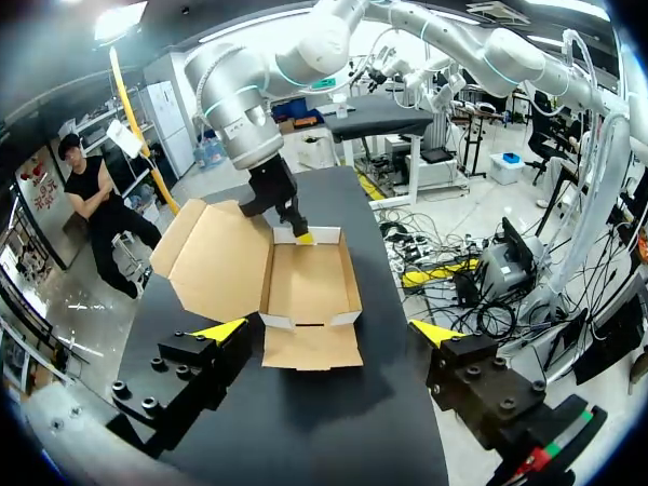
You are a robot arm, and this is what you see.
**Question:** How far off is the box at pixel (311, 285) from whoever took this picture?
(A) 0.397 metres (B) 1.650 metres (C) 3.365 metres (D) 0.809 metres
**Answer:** (A)

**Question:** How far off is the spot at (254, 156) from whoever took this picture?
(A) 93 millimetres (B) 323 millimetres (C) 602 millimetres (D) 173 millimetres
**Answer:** (B)

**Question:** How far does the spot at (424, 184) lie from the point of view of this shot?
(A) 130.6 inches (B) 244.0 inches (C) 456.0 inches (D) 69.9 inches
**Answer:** (D)

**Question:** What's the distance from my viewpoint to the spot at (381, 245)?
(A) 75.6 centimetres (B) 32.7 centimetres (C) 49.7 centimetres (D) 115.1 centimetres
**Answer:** (C)

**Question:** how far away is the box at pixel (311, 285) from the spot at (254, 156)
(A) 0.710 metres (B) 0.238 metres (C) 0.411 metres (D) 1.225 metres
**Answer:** (B)

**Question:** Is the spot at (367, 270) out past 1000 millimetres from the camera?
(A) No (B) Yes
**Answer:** (A)

